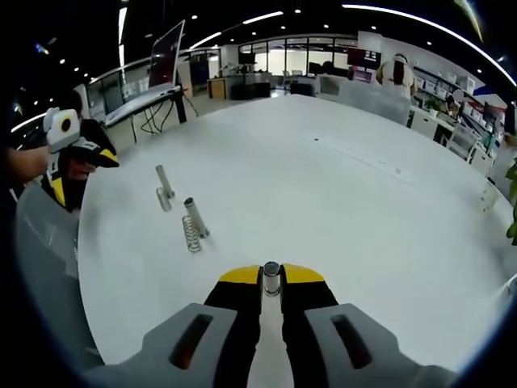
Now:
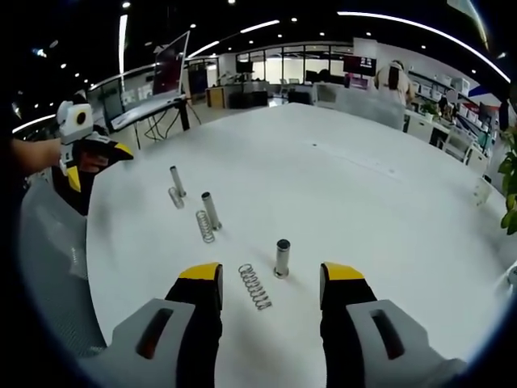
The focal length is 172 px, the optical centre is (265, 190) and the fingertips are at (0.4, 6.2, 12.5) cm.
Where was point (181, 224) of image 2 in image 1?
[168, 228]
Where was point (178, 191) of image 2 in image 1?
[166, 192]
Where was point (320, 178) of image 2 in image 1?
[321, 177]
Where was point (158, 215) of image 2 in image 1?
[145, 217]
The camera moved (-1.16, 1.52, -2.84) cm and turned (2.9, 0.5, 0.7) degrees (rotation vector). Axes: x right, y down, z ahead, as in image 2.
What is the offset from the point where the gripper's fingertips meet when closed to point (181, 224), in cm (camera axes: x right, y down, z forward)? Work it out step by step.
Same point in image 1: (168, 228)
Lens distortion: too large to triangulate
Depth ≈ 23.3 cm
Right of the camera ≈ -12.6 cm
Down from the camera ≈ 5.2 cm
Offset = (right, down, depth) - fingertips = (-12.6, 5.2, 23.3) - (0.4, 6.2, 12.5) = (-13.0, -1.0, 10.8) cm
Between the fingers? no
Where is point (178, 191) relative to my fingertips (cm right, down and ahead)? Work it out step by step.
Same point in image 1: (166, 192)
Lens distortion: too large to triangulate
Depth ≈ 28.0 cm
Right of the camera ≈ -15.5 cm
Down from the camera ≈ 0.4 cm
Offset = (right, down, depth) - fingertips = (-15.5, 0.4, 28.0) - (0.4, 6.2, 12.5) = (-15.9, -5.8, 15.5) cm
Between the fingers? no
